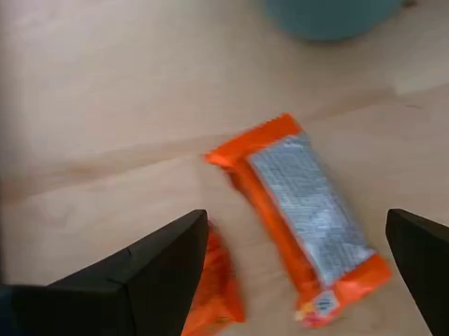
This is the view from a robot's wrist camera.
L/R offset to the orange packet near (325, 299) from the tips? Answer: 1.1 cm to the right.
To center the gripper's aim on the orange packet near (325, 299), which vertical direction in the camera picture? Answer: Down.
